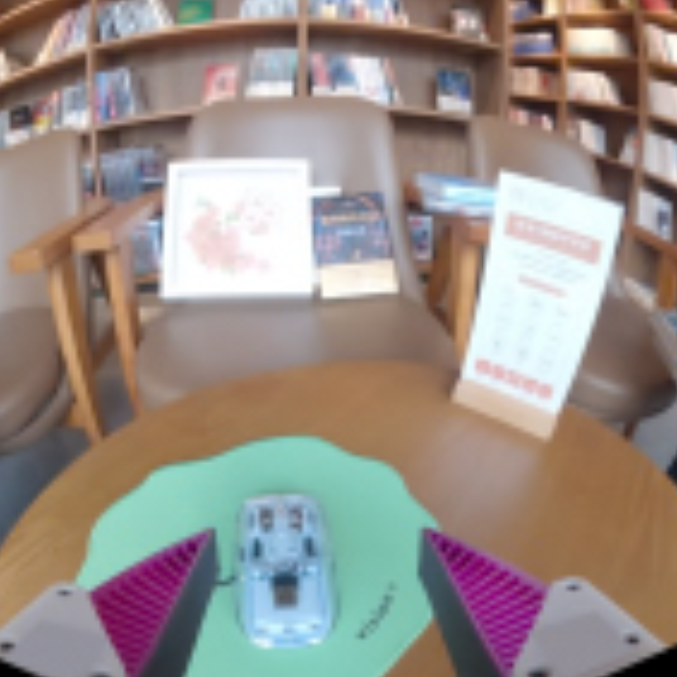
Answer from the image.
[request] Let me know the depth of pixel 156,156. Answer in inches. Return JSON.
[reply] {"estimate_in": 61.6}
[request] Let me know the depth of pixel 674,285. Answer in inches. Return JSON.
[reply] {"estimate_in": 33.0}
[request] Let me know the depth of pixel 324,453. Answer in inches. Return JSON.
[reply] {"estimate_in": 13.1}
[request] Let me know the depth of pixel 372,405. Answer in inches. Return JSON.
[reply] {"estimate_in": 15.3}
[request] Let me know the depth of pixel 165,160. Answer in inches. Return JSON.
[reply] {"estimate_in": 64.3}
